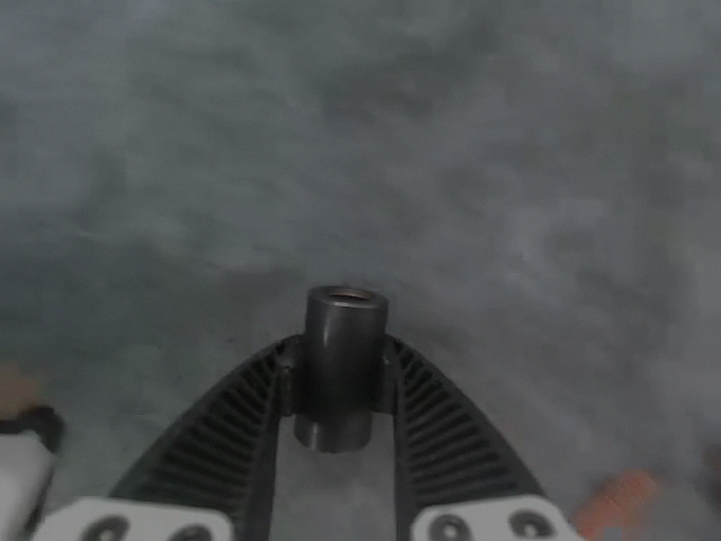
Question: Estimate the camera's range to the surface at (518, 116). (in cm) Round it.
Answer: Close to 12 centimetres.

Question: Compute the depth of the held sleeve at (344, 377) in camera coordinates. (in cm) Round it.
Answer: 11 centimetres.

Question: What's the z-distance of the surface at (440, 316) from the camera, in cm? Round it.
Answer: Around 13 centimetres.

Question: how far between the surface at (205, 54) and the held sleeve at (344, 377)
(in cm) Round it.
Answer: Around 8 centimetres.

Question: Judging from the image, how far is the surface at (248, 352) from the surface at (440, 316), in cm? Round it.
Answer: ~5 centimetres

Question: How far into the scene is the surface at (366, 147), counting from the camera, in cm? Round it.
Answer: About 12 centimetres.

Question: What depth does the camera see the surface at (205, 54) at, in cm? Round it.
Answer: Its depth is about 12 centimetres.

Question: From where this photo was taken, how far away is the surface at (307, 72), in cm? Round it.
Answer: Close to 12 centimetres.

